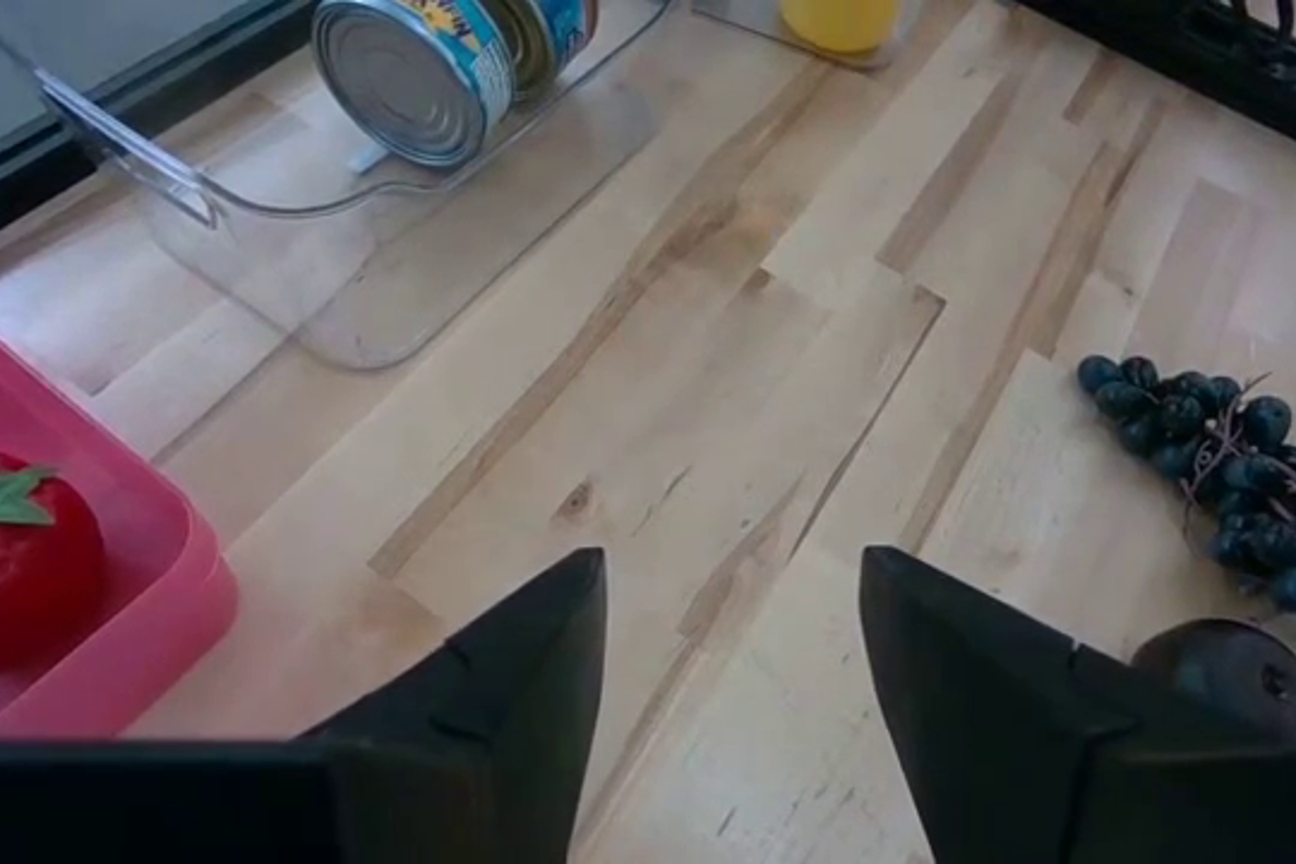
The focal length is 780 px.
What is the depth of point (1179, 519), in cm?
34.8
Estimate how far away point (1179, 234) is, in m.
0.440
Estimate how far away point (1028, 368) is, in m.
0.378
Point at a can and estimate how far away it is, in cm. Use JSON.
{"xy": [414, 63], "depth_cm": 32.5}
